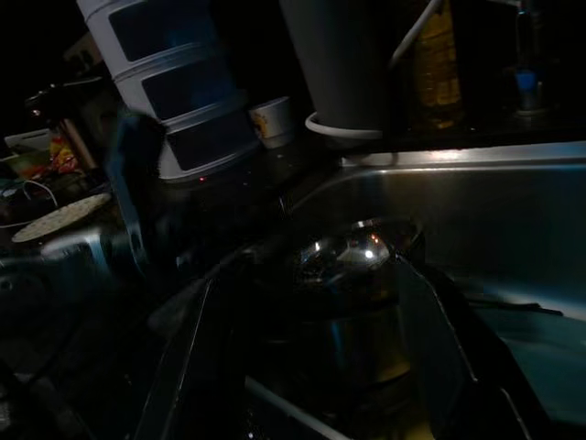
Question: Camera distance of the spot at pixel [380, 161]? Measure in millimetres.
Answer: About 528 millimetres from the camera.

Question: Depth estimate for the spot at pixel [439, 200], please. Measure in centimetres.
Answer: Depth: 48.5 centimetres.

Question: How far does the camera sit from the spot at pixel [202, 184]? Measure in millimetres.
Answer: That's 636 millimetres.

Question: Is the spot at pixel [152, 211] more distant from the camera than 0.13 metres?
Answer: yes

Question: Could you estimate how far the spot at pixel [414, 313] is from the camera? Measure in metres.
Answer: I'd estimate 0.090 metres.

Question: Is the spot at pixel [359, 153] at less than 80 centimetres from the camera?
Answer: yes

